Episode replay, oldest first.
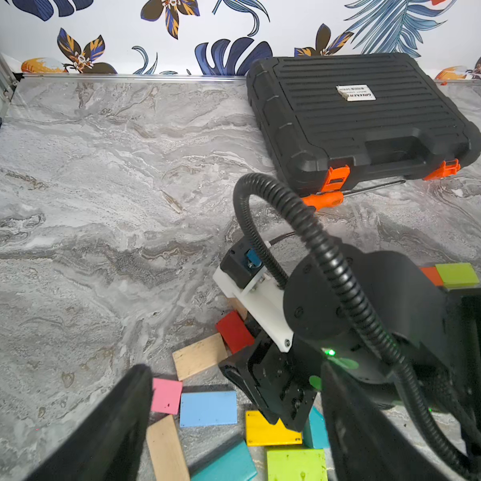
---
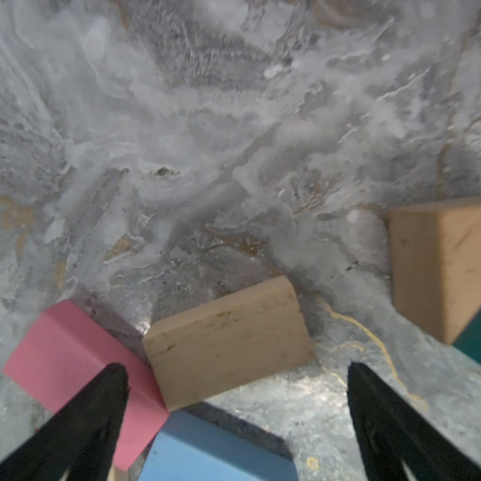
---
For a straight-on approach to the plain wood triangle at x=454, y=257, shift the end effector 7 centimeters right and 4 centimeters up.
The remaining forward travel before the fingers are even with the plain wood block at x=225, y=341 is 1 centimeter.
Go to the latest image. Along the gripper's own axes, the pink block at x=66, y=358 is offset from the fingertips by 6 centimeters left, 0 centimeters up and 1 centimeter forward.
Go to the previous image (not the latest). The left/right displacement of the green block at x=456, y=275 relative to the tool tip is 32 centimeters right.
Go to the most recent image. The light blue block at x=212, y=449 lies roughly 3 centimeters from the fingertips.
